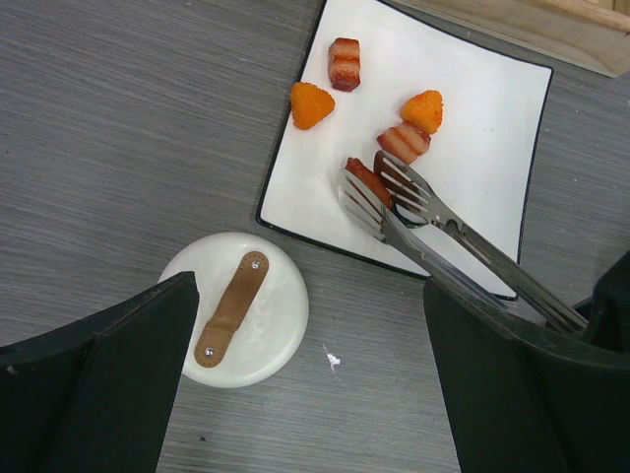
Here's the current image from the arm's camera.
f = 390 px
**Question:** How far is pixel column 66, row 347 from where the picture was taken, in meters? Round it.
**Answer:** roughly 0.08 meters

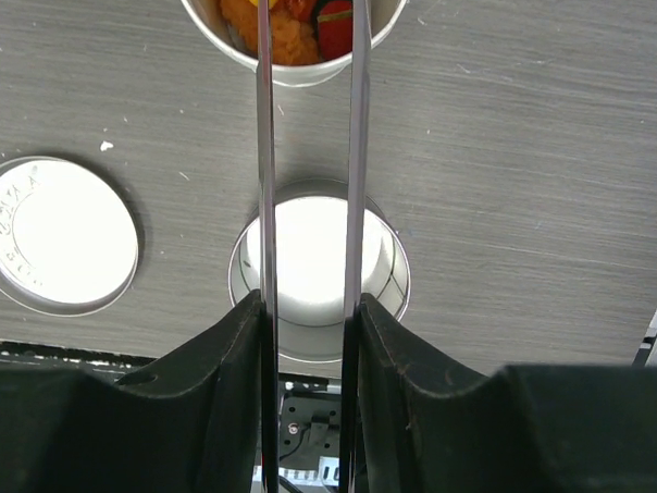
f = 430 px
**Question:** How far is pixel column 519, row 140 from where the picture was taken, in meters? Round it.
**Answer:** roughly 0.35 meters

